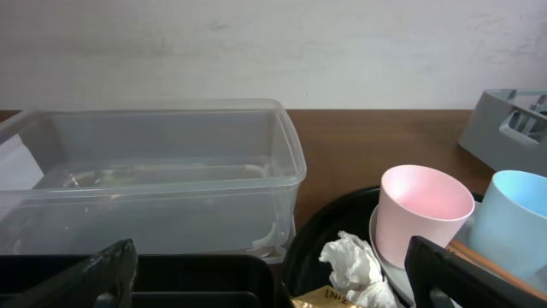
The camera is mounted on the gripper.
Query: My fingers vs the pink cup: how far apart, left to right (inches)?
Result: right 6.1
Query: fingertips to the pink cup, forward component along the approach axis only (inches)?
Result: 6.3
